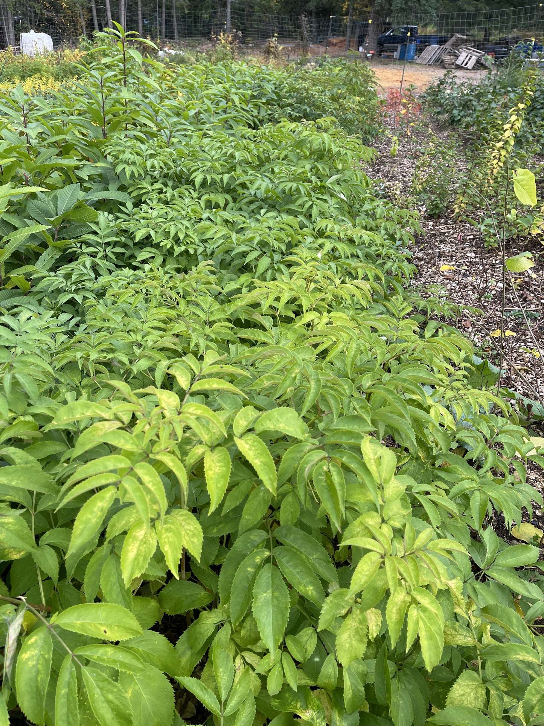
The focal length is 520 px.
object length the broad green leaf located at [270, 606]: 100 millimetres.
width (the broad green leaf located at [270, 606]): 41 millimetres.
